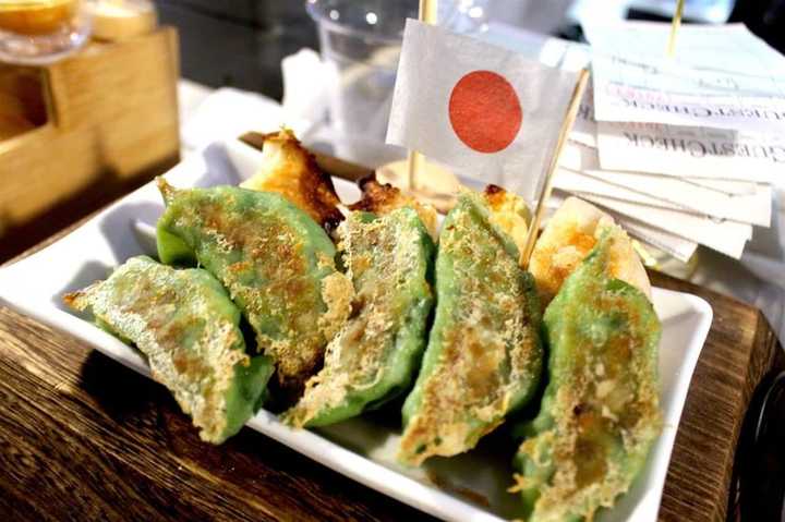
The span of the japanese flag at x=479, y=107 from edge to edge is 3.5 centimeters.
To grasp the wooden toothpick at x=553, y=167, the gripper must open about 0.2 centimeters.
